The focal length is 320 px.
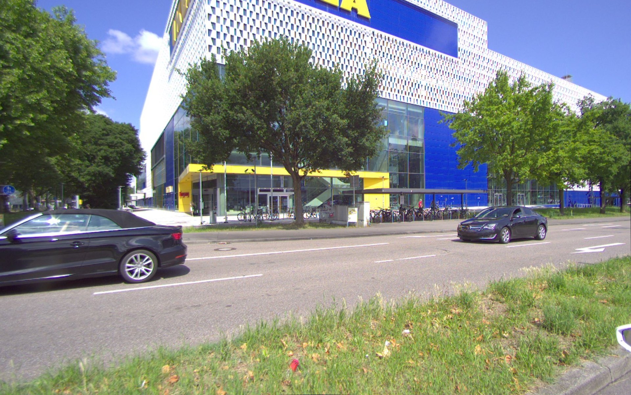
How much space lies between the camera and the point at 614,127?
138ft

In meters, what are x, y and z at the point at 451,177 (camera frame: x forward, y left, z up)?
(53.62, -22.19, 3.54)

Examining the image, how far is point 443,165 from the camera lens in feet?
172

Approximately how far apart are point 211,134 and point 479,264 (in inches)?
527

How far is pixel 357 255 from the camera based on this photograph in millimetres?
8406

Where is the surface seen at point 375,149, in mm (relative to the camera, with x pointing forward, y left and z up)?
(22082, -3914, 3308)

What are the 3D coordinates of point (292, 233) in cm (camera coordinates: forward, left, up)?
(1529, 117, -151)

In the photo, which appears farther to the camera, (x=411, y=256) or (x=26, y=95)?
(x=26, y=95)

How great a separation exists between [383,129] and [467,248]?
1145 centimetres

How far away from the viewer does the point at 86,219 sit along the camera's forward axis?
19.1ft

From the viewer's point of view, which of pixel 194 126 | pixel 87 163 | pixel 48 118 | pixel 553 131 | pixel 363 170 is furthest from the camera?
pixel 87 163

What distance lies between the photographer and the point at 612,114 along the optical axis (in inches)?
1686

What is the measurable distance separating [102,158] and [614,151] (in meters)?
74.8

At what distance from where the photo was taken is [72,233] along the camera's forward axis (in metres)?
5.61

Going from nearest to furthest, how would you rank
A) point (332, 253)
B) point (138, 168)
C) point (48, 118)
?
point (332, 253) < point (48, 118) < point (138, 168)

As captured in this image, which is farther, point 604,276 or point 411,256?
point 411,256

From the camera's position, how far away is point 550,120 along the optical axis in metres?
28.3

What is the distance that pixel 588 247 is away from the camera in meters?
9.76

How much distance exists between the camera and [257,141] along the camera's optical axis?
62.2ft

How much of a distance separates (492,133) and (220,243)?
28.3 meters

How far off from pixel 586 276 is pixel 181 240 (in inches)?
289

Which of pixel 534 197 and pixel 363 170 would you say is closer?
pixel 363 170

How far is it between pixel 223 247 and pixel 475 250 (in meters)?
7.66
